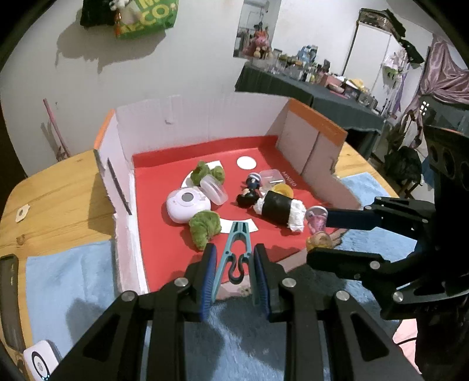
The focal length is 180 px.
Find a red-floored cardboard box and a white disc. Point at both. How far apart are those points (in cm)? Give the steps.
Red-floored cardboard box: pixel (164, 263), depth ≈ 16.7 cm
White disc: pixel (246, 162), depth ≈ 29.3 cm
Gap across the image ≈ 15.8 cm
Depth gap = 29.3 − 16.7 = 12.6 cm
Total distance = √(gap across the image² + depth gap²) = √(15.8² + 12.6²) = 20.2 cm
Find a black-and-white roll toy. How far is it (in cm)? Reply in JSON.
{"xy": [278, 209], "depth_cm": 20.9}
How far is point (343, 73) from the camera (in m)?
1.299
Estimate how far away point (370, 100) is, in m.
1.016
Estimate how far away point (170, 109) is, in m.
0.210
